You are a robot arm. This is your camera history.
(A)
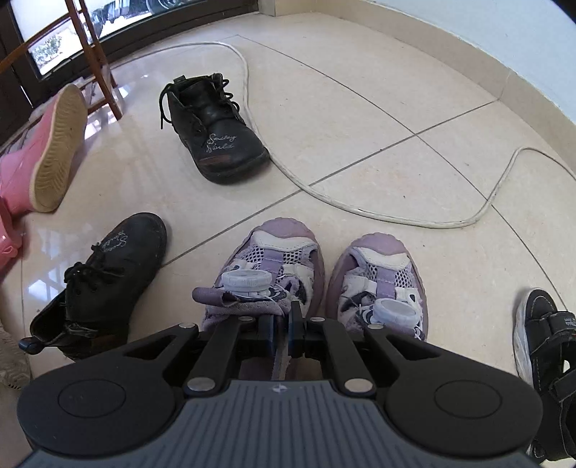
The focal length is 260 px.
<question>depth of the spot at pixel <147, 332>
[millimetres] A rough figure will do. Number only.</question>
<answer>215</answer>
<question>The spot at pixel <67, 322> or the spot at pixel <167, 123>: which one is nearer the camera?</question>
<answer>spot at pixel <67, 322></answer>
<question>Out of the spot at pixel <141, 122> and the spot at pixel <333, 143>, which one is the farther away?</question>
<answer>spot at pixel <141, 122></answer>
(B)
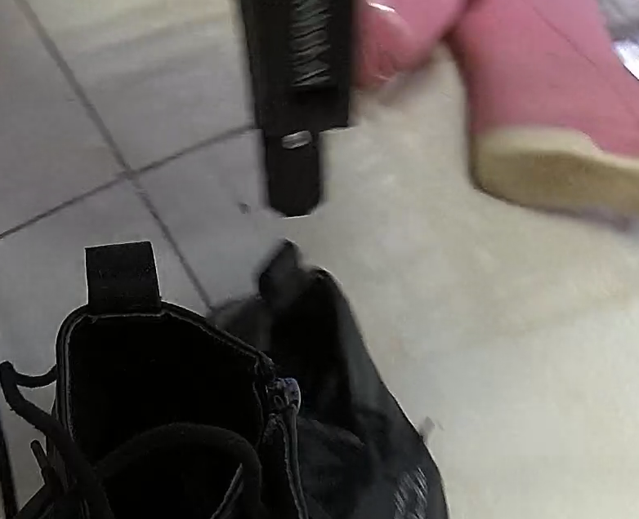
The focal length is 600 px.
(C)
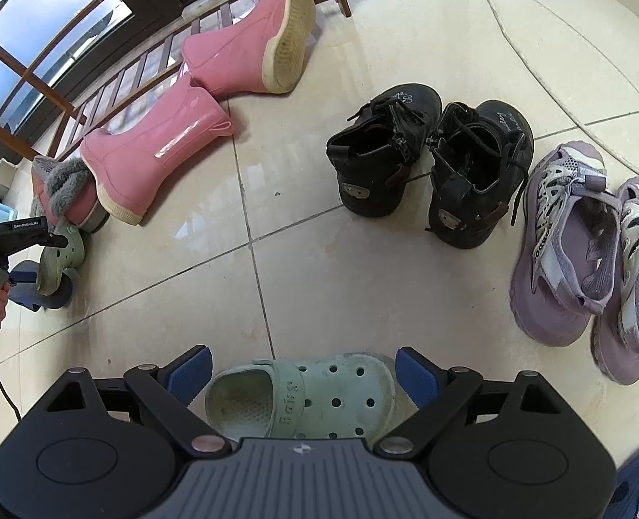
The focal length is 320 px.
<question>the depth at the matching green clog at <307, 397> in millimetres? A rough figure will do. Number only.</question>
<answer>208</answer>
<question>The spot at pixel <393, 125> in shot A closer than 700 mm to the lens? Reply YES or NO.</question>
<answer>YES</answer>
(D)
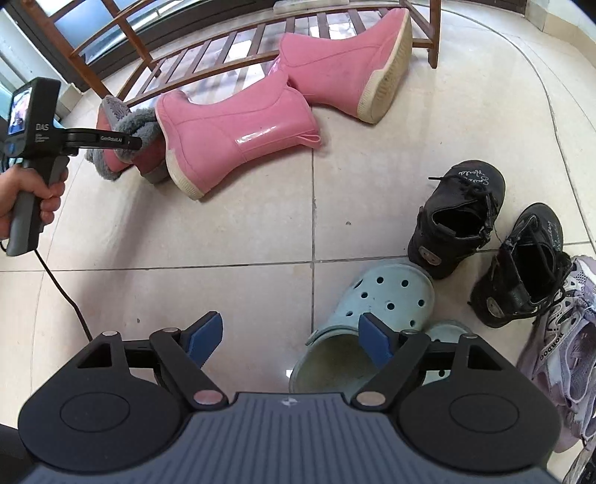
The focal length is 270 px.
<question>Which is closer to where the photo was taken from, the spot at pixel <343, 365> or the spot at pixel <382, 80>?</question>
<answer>spot at pixel <343, 365></answer>
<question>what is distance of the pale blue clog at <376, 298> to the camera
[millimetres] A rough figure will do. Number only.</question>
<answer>233</answer>
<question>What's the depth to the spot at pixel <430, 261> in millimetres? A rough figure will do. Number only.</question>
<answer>235</answer>
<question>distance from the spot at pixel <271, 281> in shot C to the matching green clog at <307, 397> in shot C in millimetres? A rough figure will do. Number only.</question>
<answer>127</answer>
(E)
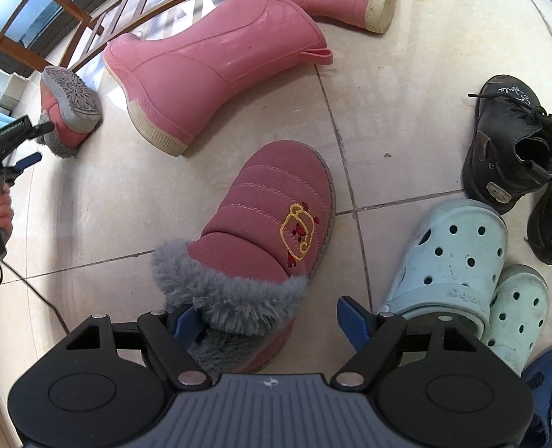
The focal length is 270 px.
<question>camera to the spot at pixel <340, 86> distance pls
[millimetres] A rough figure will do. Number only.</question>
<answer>244</answer>
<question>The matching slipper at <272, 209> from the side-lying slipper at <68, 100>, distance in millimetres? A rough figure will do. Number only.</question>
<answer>380</answer>
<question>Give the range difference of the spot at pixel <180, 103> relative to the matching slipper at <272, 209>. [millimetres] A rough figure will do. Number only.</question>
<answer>48</answer>
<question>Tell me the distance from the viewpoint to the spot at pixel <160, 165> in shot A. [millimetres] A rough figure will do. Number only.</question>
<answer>321</answer>
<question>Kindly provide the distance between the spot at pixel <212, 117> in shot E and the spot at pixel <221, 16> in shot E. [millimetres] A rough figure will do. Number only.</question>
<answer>120</answer>
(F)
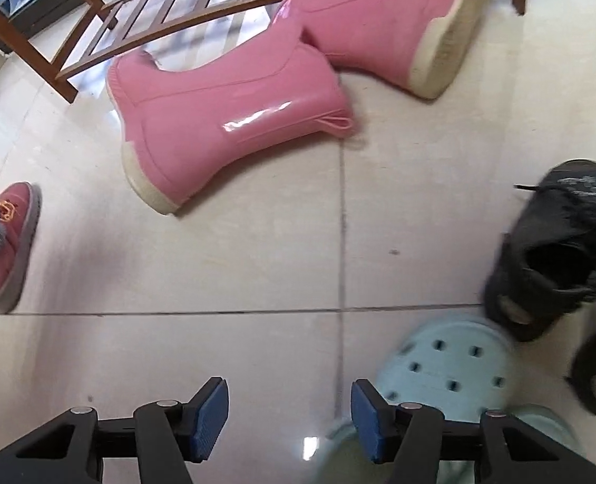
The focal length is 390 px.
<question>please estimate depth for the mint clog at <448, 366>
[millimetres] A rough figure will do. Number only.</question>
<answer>212</answer>
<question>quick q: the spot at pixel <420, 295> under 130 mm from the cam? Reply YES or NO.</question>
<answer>NO</answer>
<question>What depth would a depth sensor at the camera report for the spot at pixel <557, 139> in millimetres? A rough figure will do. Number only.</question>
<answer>294</answer>
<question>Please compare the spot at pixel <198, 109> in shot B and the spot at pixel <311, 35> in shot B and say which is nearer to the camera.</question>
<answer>spot at pixel <311, 35> in shot B</answer>
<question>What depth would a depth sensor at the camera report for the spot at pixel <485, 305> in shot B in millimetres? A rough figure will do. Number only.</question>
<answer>358</answer>
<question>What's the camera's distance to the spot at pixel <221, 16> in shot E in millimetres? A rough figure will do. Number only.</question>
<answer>219</answer>
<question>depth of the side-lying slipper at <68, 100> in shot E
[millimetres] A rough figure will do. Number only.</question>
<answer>286</answer>
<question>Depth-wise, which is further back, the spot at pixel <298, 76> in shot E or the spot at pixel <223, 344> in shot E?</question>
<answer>spot at pixel <298, 76> in shot E</answer>
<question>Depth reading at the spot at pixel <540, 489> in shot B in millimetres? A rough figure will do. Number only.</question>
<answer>340</answer>
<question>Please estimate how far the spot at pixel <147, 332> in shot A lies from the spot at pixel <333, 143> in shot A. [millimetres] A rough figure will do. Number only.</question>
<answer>302</answer>
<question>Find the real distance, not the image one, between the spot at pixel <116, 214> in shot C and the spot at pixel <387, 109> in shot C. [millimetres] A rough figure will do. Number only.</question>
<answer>332</answer>
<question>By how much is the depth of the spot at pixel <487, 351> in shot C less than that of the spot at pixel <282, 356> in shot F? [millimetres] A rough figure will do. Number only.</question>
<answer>59</answer>
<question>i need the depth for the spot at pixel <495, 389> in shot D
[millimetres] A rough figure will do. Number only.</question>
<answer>49</answer>
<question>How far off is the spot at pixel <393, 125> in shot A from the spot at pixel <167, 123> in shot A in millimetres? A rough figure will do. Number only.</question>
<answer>349</answer>
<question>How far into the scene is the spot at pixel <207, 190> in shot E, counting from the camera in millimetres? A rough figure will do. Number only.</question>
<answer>264</answer>
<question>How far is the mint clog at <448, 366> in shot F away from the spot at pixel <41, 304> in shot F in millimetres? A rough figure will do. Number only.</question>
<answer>429</answer>
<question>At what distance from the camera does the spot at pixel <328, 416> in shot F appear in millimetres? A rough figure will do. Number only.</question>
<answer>255</answer>
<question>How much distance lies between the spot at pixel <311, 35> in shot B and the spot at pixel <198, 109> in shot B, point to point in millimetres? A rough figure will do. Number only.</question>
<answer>237</answer>
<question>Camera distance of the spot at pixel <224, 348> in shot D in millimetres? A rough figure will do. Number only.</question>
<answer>290</answer>
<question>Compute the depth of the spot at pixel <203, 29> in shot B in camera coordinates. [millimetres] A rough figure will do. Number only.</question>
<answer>336</answer>
